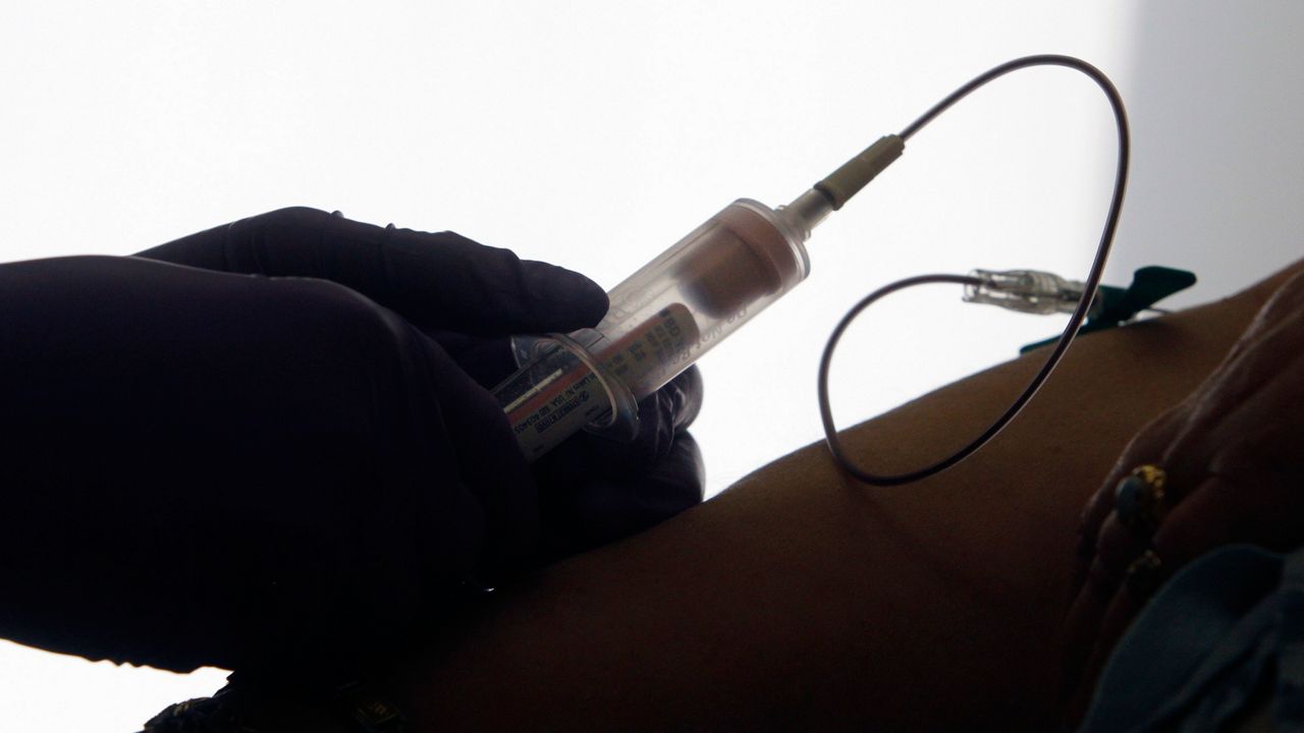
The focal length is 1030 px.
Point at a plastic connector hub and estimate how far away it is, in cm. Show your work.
Position in the image: (1028, 291)
Endpoints: (965, 286), (1098, 299)
Span in the image = sqrt((1098 - 965)**2 + (299 - 286)**2) = 134 px
True span ~ 2.5 cm
Distance = focal length * true span / span in the image = 1030 * 2.5 / 134 = 19.2 cm
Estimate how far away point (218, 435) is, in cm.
13.3
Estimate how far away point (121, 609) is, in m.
0.138
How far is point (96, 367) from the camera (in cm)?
13.2
